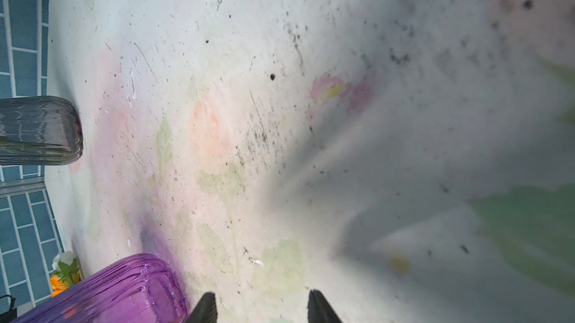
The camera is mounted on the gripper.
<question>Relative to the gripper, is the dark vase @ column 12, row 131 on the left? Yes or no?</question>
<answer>yes</answer>
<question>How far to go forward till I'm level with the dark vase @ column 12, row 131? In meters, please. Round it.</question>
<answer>Close to 0.25 meters.</answer>
